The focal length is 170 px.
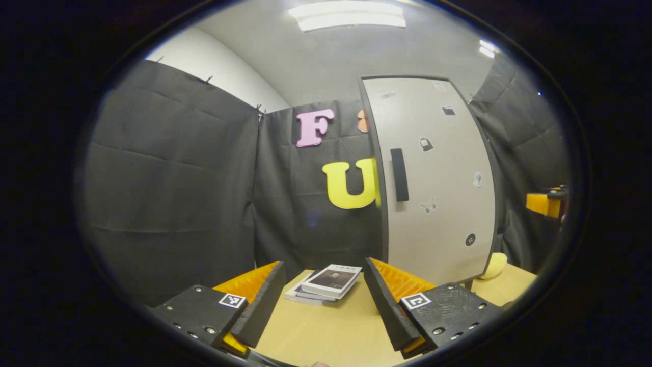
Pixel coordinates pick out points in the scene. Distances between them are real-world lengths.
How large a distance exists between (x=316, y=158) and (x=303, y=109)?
1.834 feet

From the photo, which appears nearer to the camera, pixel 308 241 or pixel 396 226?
pixel 396 226

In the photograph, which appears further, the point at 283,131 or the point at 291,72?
the point at 291,72

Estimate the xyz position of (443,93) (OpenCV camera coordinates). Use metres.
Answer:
(0.402, -0.352, 0.353)

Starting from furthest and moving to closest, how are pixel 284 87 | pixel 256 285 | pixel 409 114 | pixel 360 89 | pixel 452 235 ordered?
pixel 284 87, pixel 360 89, pixel 409 114, pixel 452 235, pixel 256 285

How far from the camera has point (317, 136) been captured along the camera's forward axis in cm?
116.7

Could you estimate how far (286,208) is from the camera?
1.096 metres

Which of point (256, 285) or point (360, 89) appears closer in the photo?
point (256, 285)

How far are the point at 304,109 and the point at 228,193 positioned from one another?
0.975 metres

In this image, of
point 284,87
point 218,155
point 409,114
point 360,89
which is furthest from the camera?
point 284,87

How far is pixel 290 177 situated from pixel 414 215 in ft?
2.965

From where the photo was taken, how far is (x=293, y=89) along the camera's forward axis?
7.832 ft

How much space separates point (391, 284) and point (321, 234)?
958mm

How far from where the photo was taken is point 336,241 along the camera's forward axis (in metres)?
0.974

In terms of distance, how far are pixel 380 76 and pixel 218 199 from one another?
1118 millimetres

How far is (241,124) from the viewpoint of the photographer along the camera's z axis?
1.108 m

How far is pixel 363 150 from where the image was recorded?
105.1 cm

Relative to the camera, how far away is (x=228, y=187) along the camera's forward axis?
3.082 ft

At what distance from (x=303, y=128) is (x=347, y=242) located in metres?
1.004

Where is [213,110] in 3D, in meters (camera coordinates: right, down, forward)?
(-0.792, -0.599, 0.839)

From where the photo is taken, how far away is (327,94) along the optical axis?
2538mm

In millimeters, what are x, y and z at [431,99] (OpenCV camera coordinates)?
(352, -322, 379)

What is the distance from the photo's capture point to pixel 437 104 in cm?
36.9
